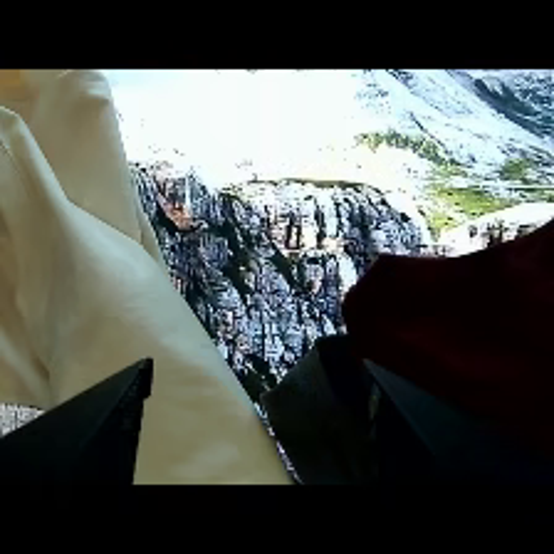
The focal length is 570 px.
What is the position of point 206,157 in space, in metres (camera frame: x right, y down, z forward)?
(-0.027, -0.119, 0.451)

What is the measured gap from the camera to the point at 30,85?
1.498 ft

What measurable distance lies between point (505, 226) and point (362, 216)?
0.10 metres

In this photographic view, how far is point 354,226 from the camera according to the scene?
438 mm

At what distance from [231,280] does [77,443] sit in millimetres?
338

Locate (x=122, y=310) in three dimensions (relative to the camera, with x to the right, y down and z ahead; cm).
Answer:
(-9.3, 0.3, 44.5)

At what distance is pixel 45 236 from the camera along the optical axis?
0.45 meters

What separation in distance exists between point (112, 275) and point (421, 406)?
1.130 ft

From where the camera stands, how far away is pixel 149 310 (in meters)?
0.45

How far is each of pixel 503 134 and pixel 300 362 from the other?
0.768ft

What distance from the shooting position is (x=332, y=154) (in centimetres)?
44.4

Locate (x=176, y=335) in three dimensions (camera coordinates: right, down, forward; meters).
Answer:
(-0.050, 0.022, 0.443)

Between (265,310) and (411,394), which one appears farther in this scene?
(265,310)

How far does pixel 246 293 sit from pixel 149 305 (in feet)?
0.25

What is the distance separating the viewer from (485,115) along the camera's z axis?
438 mm

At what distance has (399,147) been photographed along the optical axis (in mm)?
441

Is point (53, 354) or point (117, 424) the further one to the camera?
point (53, 354)

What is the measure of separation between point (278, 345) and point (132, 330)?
0.12 meters

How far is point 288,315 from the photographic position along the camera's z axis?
1.456 ft

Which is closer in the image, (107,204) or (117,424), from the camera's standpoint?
(117,424)

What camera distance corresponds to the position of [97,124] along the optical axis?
1.475ft
